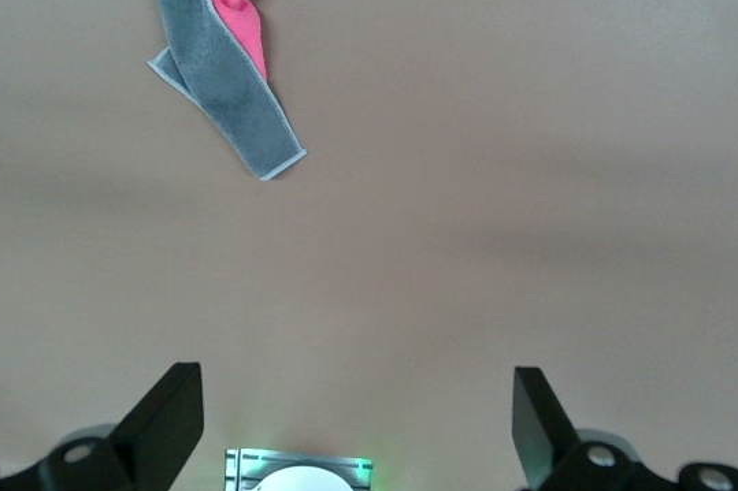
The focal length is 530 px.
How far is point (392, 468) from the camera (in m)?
0.713
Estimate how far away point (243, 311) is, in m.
0.632
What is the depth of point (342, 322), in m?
0.640
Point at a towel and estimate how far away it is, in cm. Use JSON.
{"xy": [223, 73], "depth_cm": 53.7}
